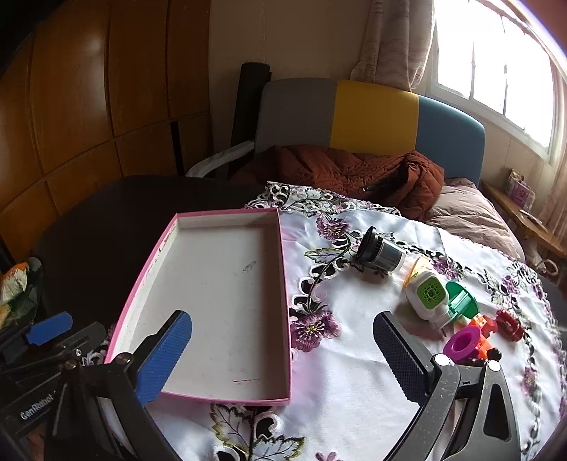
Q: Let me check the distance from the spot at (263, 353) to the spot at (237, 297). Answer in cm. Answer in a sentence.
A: It comes to 8.0cm.
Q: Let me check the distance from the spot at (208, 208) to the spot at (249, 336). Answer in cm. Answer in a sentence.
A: It comes to 30.8cm.
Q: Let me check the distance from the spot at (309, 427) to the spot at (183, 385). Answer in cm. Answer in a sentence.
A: It comes to 12.4cm.
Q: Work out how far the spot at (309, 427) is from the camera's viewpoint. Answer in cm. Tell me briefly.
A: Looks like 14.1cm.
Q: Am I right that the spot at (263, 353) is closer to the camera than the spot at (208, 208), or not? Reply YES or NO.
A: YES
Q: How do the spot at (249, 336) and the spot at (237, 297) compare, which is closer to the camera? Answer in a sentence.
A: The spot at (249, 336) is closer to the camera.
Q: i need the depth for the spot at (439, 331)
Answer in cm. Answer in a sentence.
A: I'd say 21.7cm.
